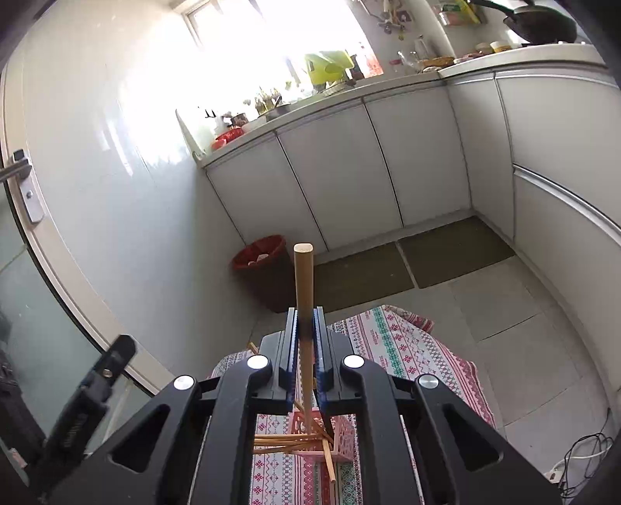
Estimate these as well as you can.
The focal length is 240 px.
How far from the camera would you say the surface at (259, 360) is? 7.9 cm.
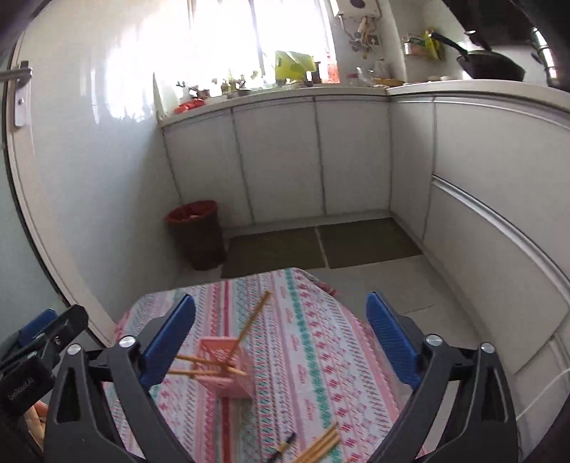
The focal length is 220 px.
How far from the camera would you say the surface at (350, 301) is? 75.7 cm.
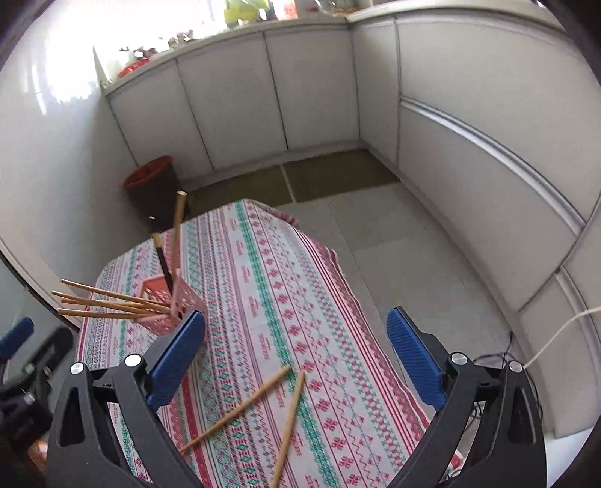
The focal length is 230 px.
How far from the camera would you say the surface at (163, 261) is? 27.6 cm.
